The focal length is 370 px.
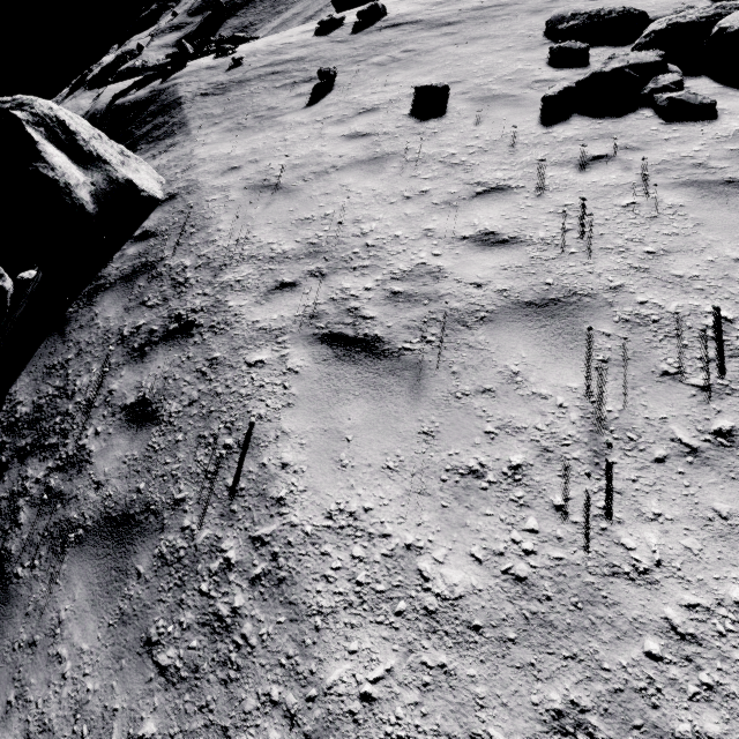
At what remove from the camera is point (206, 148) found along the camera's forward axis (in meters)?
8.25

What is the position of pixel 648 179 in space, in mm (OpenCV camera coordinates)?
(3154, -2149, 4180)

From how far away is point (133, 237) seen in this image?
662 cm

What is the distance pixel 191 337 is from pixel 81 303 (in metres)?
3.22

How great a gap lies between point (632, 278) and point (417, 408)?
231 centimetres

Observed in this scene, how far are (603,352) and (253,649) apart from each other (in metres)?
3.24

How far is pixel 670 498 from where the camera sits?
2.28 m

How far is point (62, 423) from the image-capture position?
438 cm

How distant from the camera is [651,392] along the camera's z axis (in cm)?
269

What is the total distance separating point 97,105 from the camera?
53.2 ft

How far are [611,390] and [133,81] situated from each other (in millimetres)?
23838

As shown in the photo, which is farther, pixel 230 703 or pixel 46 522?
pixel 46 522

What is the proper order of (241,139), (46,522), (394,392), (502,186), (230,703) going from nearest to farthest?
(230,703) < (394,392) < (46,522) < (502,186) < (241,139)

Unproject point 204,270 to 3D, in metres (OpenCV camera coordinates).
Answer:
(-2.19, -1.31, 4.91)

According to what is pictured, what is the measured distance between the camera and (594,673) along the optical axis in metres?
1.87

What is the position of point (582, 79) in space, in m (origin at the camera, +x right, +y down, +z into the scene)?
(3.23, -4.40, 5.59)

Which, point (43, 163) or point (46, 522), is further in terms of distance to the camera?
point (43, 163)

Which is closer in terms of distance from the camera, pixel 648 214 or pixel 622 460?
pixel 622 460

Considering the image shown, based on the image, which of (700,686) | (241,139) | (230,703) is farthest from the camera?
(241,139)

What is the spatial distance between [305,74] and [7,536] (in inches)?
475

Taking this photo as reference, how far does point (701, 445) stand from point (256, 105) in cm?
1162

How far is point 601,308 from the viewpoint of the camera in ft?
10.5

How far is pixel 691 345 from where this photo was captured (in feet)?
9.36
